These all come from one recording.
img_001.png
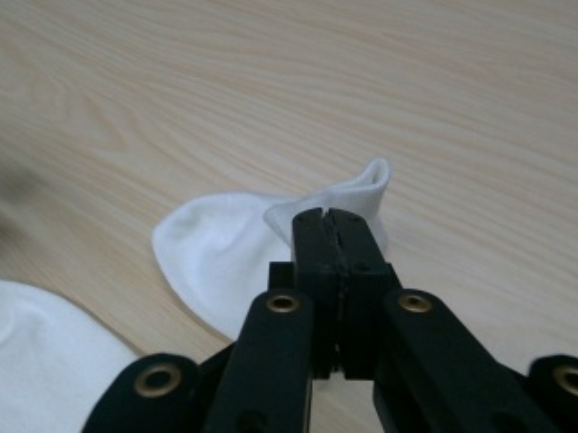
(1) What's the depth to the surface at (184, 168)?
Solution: 23.7 cm
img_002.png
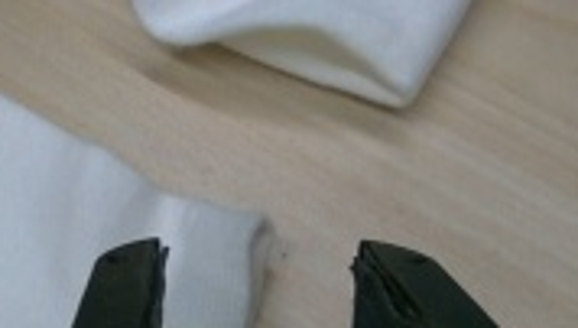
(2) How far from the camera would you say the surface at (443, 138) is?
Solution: 16.5 cm
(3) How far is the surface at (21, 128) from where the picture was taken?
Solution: 16.2 cm
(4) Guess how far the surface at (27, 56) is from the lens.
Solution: 18.1 cm
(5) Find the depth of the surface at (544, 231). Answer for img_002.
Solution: 15.1 cm
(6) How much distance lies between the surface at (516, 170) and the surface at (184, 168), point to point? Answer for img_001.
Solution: 19.0 cm
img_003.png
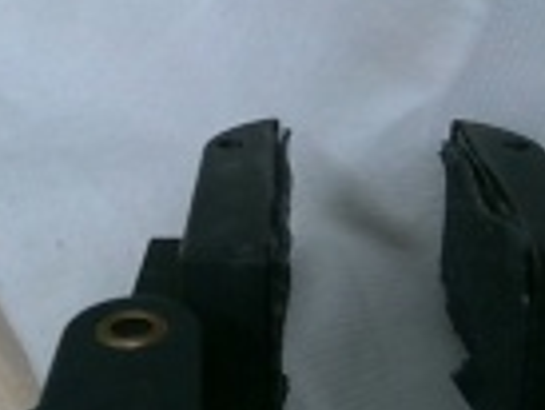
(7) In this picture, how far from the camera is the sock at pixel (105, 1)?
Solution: 13.2 cm
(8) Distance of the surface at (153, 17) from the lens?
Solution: 12.8 cm
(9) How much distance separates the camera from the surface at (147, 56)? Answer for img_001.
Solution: 30.5 cm
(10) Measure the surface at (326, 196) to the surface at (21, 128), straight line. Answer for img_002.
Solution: 7.3 cm
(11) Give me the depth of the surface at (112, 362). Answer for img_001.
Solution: 17.0 cm
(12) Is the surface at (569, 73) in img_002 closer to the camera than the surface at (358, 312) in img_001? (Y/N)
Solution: N
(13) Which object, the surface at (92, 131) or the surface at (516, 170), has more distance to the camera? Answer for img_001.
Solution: The surface at (92, 131)
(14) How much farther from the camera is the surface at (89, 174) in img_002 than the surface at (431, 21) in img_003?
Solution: 4.4 cm
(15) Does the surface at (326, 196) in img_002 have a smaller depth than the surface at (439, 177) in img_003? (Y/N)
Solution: N
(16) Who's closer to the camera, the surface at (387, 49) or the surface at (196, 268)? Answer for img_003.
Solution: The surface at (196, 268)
